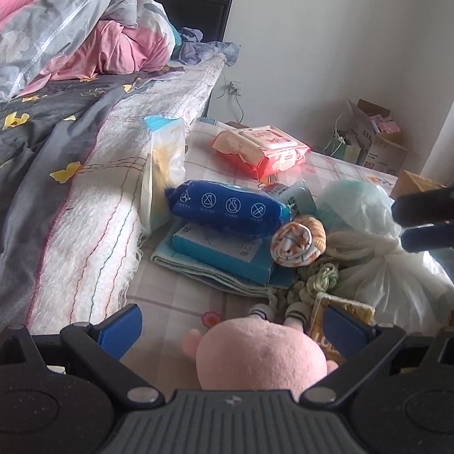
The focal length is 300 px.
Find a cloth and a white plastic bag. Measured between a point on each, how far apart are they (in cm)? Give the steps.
Cloth: at (297, 244), depth ≈ 28.6 cm
White plastic bag: at (163, 172), depth ≈ 31.0 cm
Offset in the image plane ≈ 15.6 cm
Depth offset = 31.0 - 28.6 = 2.4 cm
Straight-line distance = sqrt(offset in the image plane^2 + depth offset^2) = sqrt(15.6^2 + 2.4^2) = 15.8 cm
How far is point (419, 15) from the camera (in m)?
1.37
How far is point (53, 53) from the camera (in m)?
0.56
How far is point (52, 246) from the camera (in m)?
0.22
